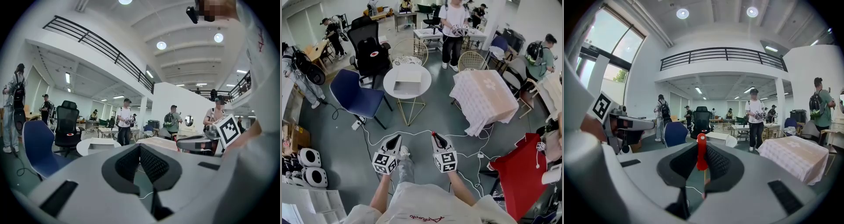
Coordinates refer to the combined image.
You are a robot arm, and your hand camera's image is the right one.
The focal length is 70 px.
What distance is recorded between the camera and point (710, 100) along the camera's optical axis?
514.1cm

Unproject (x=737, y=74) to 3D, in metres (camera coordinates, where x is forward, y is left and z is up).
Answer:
(2.485, -1.495, 1.578)

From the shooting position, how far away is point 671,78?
7.826 ft

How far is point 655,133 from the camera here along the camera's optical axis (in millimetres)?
2482

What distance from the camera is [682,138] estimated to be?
3.770ft

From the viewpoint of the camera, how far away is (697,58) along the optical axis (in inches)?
90.95

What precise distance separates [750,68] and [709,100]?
365.6 cm

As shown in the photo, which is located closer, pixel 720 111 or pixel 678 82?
pixel 678 82

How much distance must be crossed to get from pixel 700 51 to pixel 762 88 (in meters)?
4.282

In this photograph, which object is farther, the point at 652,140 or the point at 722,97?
the point at 722,97

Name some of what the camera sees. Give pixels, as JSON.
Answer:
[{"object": "red utility knife", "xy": [701, 153]}]

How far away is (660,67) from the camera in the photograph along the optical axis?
2618 mm

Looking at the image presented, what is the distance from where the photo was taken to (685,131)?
3.954 feet

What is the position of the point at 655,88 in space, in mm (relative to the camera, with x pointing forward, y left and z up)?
(2584, 2225, 1068)

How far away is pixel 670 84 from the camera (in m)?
3.648

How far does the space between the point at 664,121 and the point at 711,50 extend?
3276 mm

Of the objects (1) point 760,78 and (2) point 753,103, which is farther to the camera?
(1) point 760,78

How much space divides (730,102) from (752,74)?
3.283 meters
